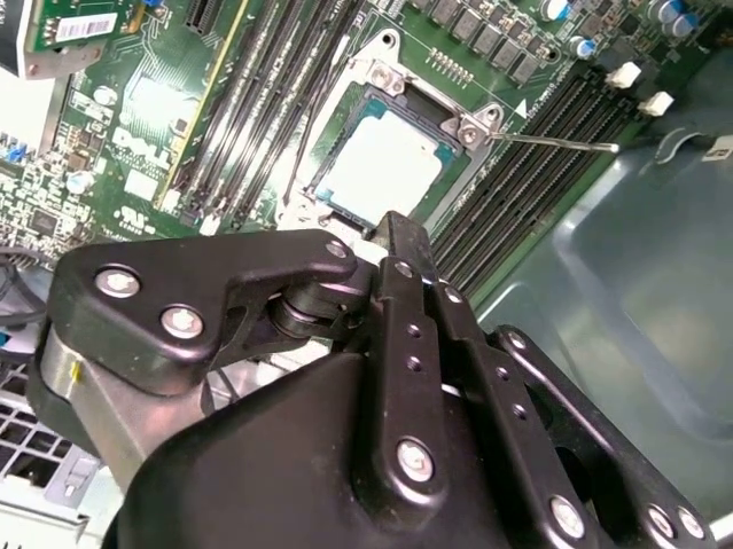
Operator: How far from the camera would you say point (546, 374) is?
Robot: 4.4 in
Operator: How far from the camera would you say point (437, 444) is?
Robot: 2.7 in
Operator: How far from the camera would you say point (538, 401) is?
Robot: 4.3 in
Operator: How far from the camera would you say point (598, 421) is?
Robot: 4.1 in
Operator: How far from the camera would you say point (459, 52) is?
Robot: 7.4 in
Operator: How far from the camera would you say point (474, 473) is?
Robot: 3.0 in
